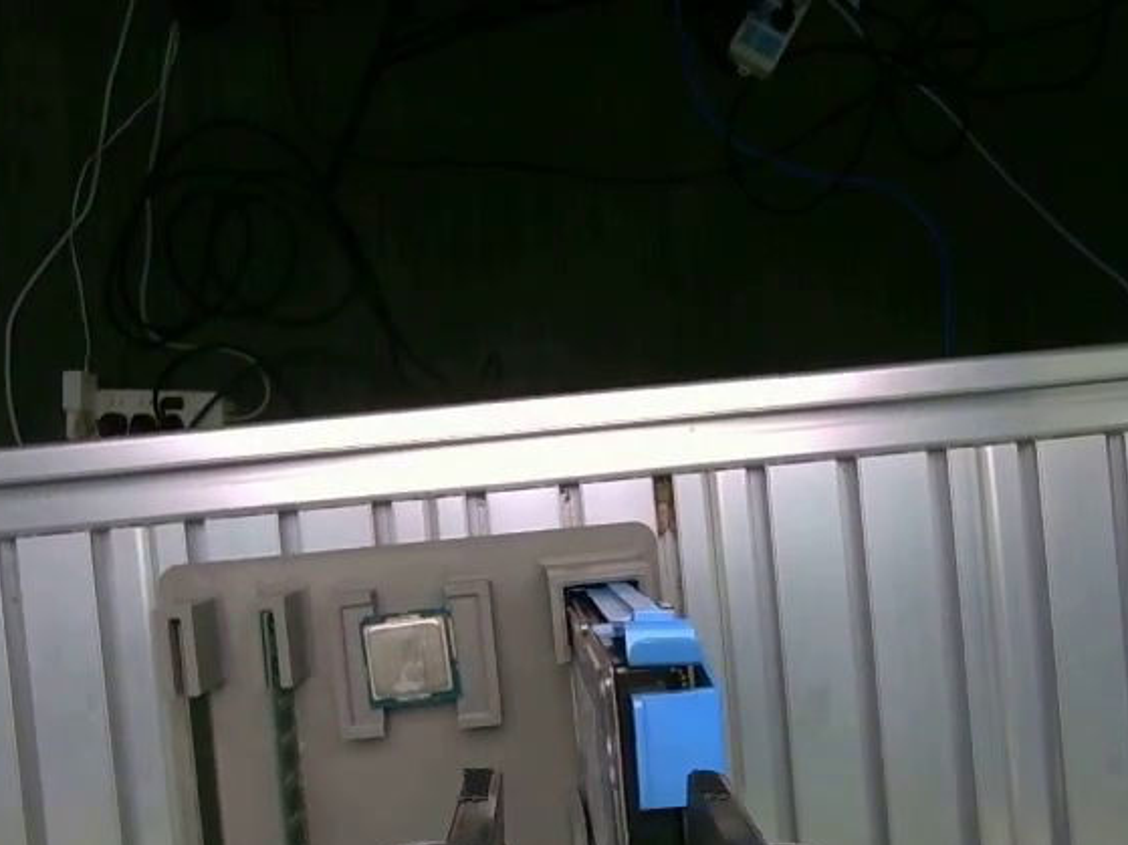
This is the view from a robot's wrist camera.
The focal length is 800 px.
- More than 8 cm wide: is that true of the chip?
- nope
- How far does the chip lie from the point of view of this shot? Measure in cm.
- About 31.7 cm.
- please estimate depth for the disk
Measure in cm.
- It's roughly 18.4 cm from the lens.
